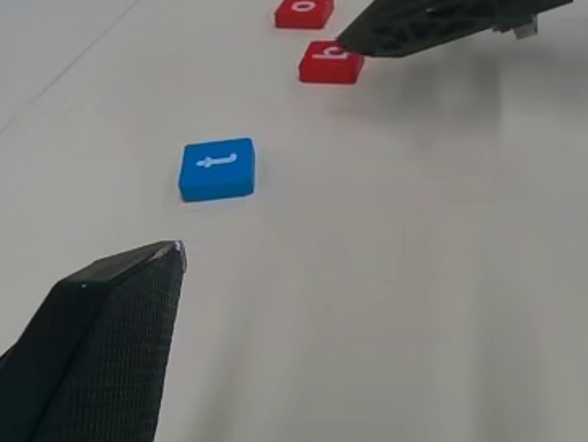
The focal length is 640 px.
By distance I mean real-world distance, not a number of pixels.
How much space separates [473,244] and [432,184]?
0.135 feet

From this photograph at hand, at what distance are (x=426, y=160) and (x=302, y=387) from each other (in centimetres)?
12.9

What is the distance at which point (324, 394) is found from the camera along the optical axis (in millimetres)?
210

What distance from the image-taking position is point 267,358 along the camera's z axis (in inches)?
8.83

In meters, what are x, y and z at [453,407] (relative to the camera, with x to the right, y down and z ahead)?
(0.051, 0.059, 0.199)

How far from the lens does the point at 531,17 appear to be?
271mm

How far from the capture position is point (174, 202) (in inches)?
11.61

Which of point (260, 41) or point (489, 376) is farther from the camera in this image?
point (260, 41)

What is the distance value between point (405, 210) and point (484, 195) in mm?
35

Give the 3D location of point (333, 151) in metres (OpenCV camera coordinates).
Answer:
(0.020, -0.033, 0.308)

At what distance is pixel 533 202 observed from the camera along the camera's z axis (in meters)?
0.262

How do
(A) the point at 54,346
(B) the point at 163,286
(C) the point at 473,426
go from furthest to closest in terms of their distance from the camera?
(C) the point at 473,426
(B) the point at 163,286
(A) the point at 54,346

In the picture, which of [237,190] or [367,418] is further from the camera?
[237,190]

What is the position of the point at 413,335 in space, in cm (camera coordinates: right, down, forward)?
(4.2, 4.0, 22.2)

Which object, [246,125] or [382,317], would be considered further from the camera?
[246,125]

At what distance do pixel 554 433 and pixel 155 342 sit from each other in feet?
0.475

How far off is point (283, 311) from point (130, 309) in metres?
0.158

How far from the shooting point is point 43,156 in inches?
13.23

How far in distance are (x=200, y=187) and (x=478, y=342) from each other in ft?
0.452

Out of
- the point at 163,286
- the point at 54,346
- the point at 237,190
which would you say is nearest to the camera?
the point at 54,346

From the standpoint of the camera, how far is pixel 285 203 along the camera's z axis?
0.284 m

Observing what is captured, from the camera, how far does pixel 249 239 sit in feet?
0.885

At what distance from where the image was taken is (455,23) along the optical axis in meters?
0.282
